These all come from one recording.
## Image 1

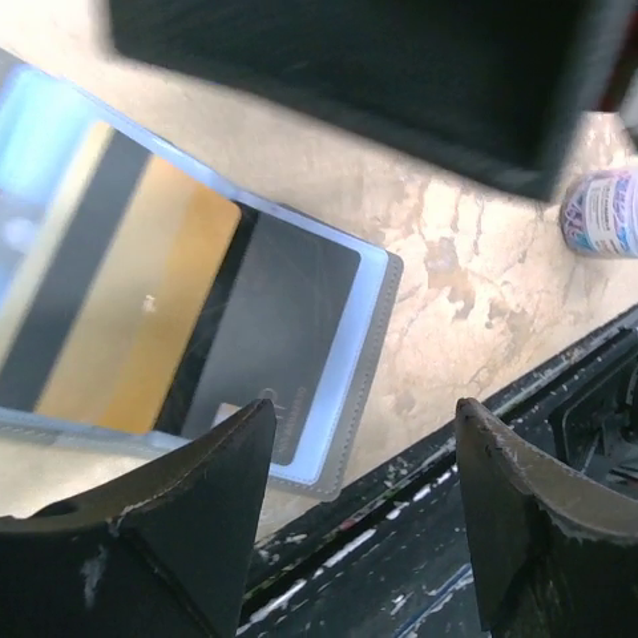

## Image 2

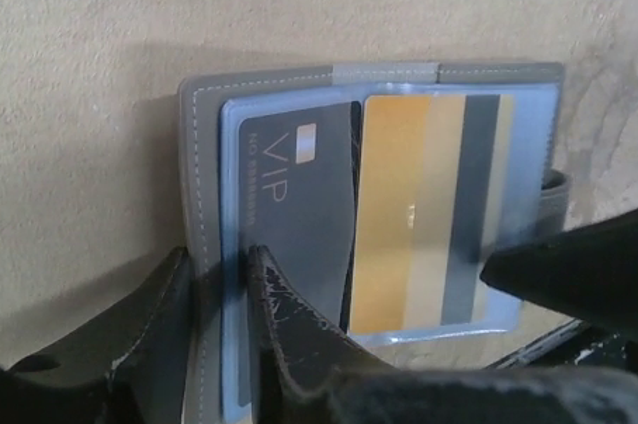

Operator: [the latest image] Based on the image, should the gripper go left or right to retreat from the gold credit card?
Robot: left
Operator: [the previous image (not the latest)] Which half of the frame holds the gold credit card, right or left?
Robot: left
